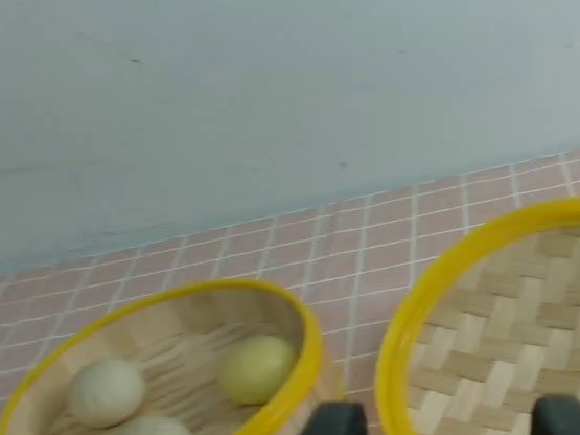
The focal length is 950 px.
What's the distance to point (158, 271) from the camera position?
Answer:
954 mm.
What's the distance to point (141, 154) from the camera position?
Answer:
967 mm.
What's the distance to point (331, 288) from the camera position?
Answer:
812 mm.
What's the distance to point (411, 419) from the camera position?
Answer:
611 mm.
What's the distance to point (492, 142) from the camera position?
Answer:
898 mm.
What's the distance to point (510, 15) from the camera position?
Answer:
829 mm.
